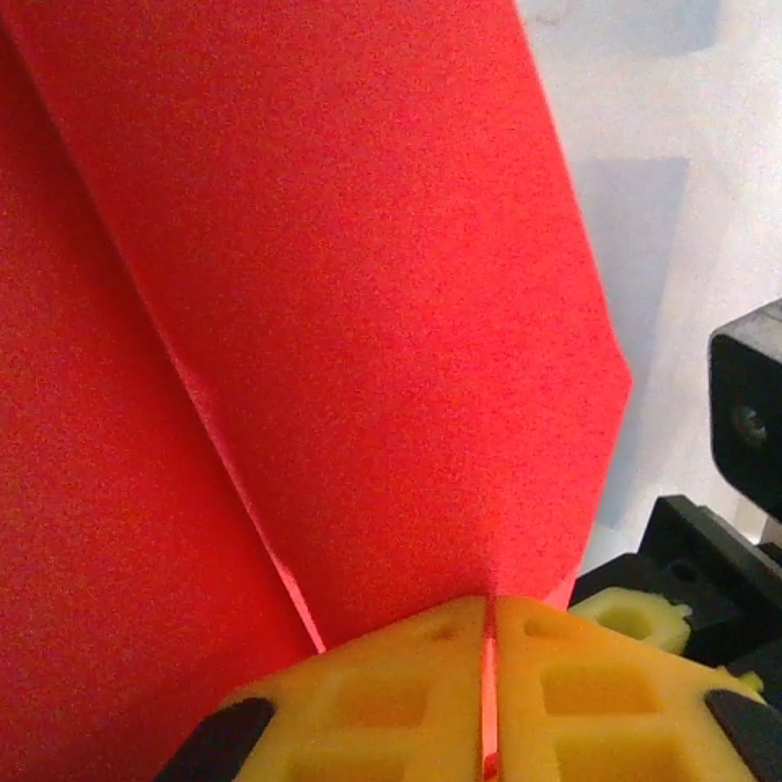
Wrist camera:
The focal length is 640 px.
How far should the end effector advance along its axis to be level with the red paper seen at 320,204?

7 mm from the fingertips.

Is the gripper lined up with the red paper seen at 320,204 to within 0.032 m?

No

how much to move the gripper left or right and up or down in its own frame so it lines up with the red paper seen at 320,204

You'd move 20 mm to the left and 59 mm up.

